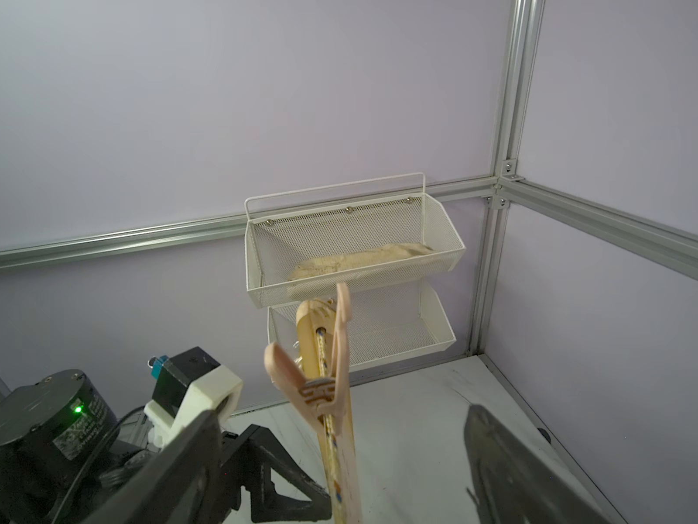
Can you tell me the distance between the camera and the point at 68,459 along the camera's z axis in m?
0.188

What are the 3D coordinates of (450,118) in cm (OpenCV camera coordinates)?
(17.9, -23.7, 52.4)

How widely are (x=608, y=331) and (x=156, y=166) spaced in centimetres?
72.1

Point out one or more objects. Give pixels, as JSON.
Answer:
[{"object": "pink clothespin", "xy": [341, 354]}]

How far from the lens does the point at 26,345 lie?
20.61 inches

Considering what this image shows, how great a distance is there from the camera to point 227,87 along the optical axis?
1.402 feet

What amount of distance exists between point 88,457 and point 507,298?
27.14 inches

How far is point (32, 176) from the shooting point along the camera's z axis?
1.369 feet

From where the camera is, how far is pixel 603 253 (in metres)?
0.429

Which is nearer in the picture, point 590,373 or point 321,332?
point 321,332

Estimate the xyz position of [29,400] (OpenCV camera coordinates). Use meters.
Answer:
(-0.219, 0.088, 0.193)

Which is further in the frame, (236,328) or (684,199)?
(236,328)

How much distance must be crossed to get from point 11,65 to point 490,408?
0.934 metres

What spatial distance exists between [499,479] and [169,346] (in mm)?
664

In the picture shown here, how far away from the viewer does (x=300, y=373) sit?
133 millimetres

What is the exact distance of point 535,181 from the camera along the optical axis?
52.9cm

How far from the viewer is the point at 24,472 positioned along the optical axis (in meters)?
0.176

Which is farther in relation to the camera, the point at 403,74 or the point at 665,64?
the point at 403,74
